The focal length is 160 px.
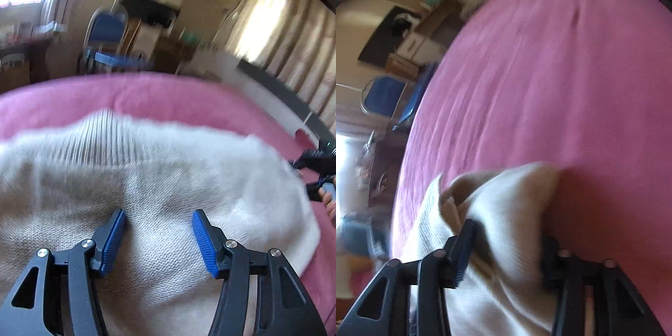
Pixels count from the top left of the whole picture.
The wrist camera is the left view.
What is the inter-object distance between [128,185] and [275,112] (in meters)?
1.91

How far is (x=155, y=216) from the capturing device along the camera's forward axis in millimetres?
110

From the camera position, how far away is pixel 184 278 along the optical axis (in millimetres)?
84

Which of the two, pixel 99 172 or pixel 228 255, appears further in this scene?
pixel 99 172

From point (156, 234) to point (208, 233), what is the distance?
3.6 centimetres

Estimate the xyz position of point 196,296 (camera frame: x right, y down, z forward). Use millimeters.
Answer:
(21, 85, 81)

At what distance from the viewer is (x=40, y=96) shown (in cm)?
19.1

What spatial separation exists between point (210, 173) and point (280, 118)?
184.3 centimetres

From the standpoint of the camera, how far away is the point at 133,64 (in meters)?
0.75

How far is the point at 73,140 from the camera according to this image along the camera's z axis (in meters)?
0.12

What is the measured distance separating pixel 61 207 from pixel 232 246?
0.351 ft

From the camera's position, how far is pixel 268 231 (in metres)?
0.12

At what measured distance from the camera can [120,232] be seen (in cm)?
9.0

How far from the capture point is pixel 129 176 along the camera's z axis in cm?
12.2

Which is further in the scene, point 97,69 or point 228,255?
point 97,69

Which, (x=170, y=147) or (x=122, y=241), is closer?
(x=122, y=241)

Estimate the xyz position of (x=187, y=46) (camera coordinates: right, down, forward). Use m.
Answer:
(0.264, -1.482, 1.532)
